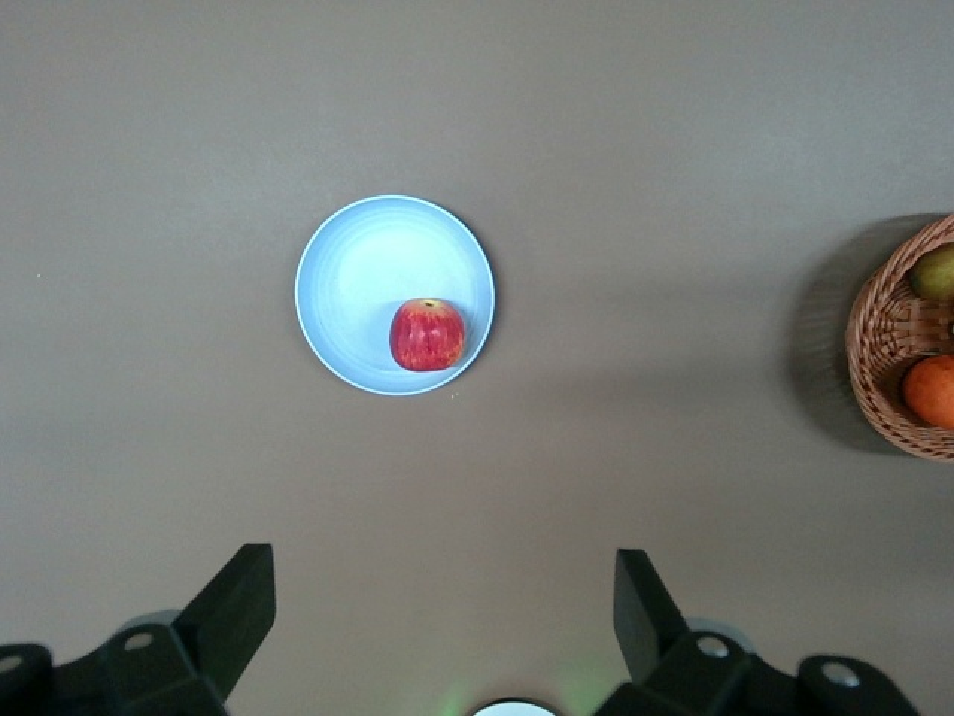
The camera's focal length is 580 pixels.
1. Which would be easier to squeeze onto a nearly full shelf, the red apple or the light blue plate at <382, 252>?
the red apple
2. If the length of the light blue plate at <382, 252> is found by multiplying the length of the red apple by some factor, would a factor smaller than 1 be wrong?
yes
